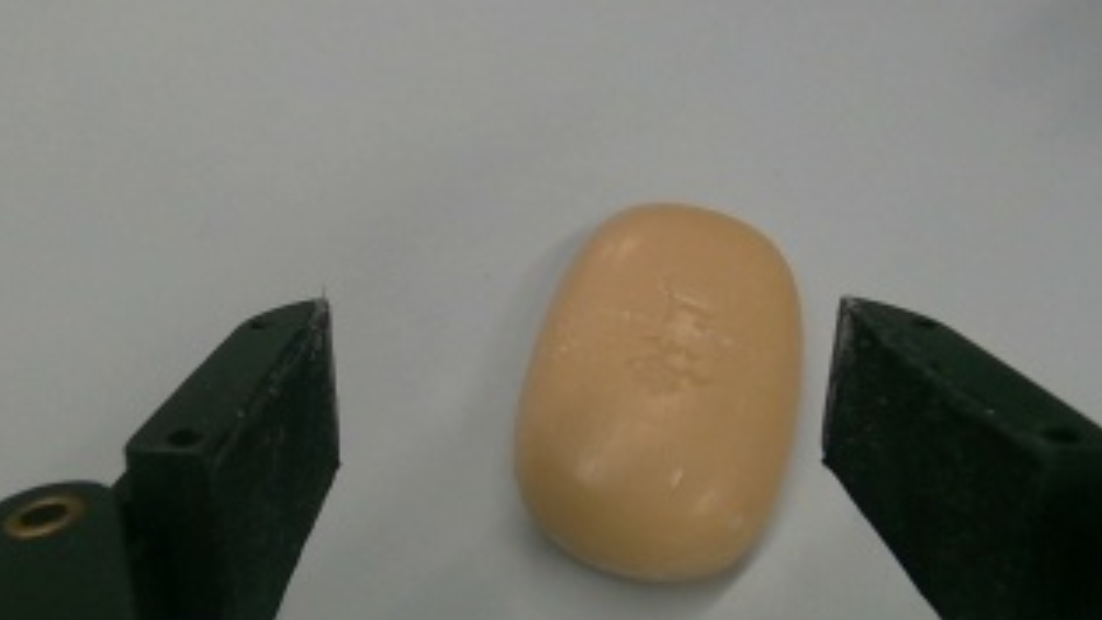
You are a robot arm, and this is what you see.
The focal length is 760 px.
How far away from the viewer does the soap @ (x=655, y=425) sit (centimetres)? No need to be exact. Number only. 15
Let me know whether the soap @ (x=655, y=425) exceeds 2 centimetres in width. yes
